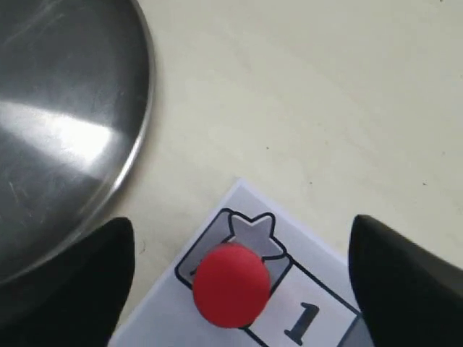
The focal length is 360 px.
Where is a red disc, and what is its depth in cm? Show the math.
Location: (231, 285)
Edges: (206, 319), (255, 254)
Span in pixels = sqrt((255 - 206)^2 + (319 - 254)^2) = 81 px
Actual span ≈ 3.4 cm
Distance = focal length * actual span / span in pixels = 360 * 3.4 / 81 = 15.1 cm
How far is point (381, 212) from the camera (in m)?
0.222
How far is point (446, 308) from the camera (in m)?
0.066
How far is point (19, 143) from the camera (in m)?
0.221
